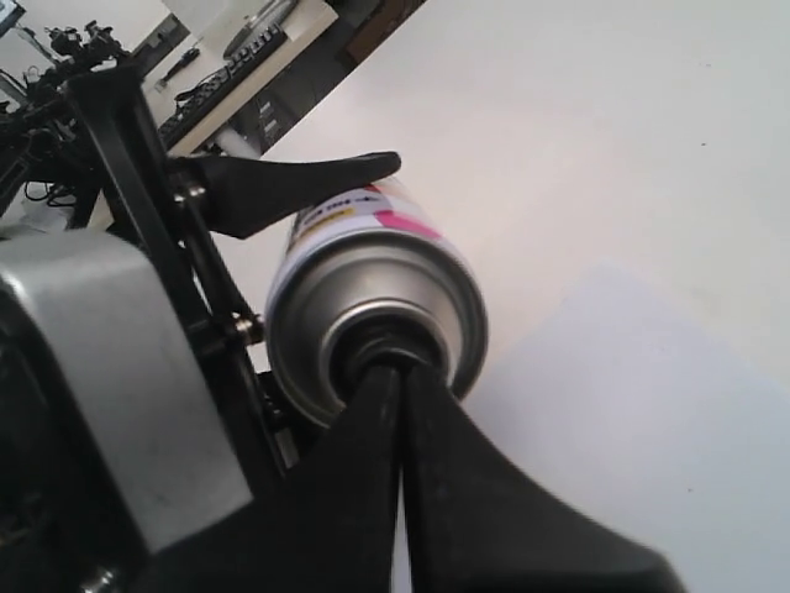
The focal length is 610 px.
Q: For the gripper to line up with the can, what vertical move in the gripper's own frame is needed? In centimetres, please.
A: Around 2.0 cm up, I think.
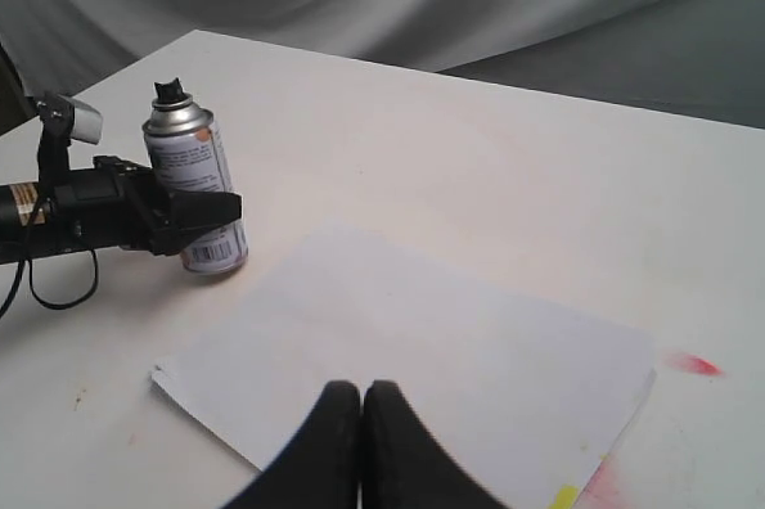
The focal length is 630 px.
Q: For the gripper to line up with the spray can, what vertical move in the gripper's own frame is needed? In centimetres, please.
A: Around 0.6 cm up, I think.
